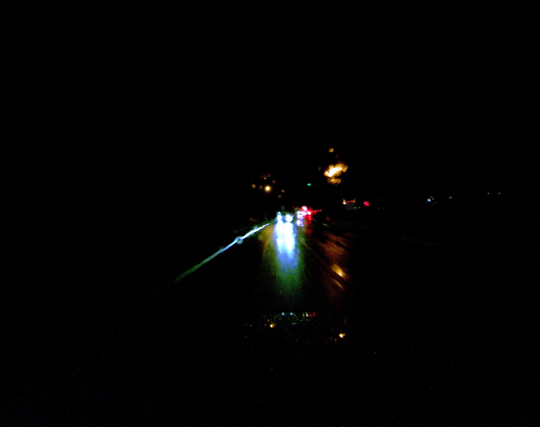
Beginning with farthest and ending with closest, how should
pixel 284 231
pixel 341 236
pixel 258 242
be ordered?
pixel 284 231 > pixel 341 236 > pixel 258 242

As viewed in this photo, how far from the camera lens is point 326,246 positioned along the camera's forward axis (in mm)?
11632

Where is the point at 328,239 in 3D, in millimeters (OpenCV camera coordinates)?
(4606, 1876, 15105)

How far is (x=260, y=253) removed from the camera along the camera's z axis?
319 inches

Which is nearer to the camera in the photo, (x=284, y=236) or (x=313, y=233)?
(x=284, y=236)

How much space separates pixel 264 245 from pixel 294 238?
664cm

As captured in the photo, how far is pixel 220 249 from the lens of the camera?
8646 millimetres

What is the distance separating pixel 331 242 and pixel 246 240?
5.88 m

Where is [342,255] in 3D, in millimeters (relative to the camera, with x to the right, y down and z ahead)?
(3359, 1859, 8947)

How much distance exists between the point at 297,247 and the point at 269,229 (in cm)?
861

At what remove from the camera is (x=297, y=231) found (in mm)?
23000

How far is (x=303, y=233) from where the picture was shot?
20674mm

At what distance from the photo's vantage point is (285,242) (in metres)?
14.1

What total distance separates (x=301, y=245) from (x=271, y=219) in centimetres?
2716

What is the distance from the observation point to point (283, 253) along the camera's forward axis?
10077 millimetres

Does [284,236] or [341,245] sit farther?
[284,236]

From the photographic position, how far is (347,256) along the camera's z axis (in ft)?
28.6

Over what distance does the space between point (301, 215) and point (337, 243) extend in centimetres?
6556

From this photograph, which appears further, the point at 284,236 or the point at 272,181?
the point at 272,181

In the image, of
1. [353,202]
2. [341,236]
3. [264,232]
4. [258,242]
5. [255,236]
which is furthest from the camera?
[353,202]

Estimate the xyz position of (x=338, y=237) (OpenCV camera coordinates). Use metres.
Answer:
(5.73, 1.84, 16.08)

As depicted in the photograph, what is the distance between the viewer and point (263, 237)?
13.9 m

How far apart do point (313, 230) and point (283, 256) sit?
587 inches
